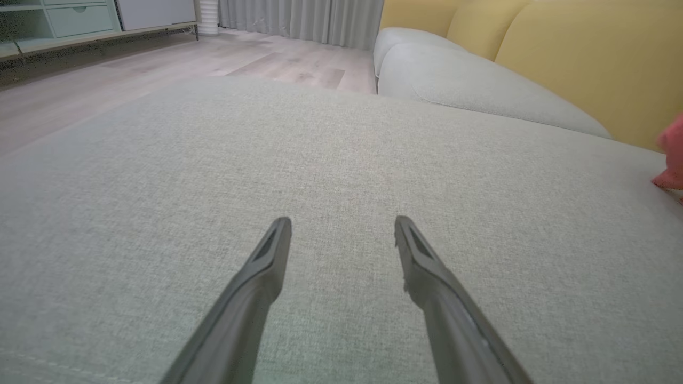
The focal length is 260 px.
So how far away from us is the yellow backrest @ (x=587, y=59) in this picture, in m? 0.806
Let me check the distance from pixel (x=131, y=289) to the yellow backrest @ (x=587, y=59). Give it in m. 1.248
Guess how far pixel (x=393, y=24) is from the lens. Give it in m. 2.448
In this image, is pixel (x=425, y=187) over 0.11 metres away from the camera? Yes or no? yes
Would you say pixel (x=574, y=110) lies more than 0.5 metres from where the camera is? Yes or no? yes
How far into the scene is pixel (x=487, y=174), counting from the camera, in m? 0.248
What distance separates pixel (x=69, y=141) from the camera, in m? 0.230
